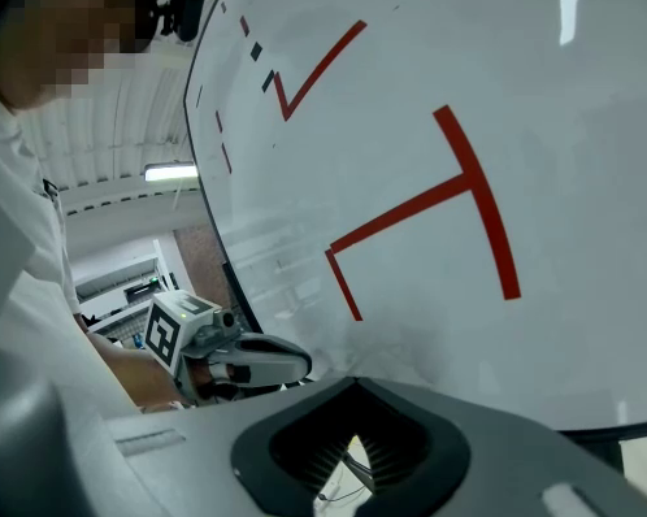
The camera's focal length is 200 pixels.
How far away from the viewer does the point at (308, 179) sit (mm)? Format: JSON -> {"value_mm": 189}
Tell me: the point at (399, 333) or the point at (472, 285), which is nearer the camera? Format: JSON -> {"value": "point at (472, 285)"}
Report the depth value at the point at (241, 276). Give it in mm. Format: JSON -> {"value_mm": 449}
